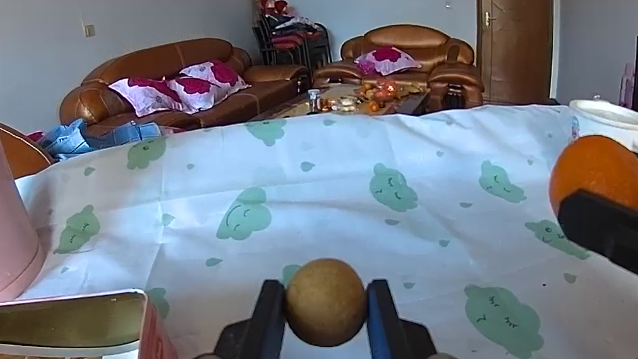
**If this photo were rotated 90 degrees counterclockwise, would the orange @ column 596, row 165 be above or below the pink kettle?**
above

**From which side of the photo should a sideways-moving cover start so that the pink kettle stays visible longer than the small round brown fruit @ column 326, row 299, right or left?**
right

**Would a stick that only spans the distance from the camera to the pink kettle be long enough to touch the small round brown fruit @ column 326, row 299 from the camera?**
yes

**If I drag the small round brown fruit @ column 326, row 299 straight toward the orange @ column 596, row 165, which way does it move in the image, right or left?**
right

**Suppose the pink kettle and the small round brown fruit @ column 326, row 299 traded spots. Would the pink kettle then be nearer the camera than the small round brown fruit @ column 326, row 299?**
yes

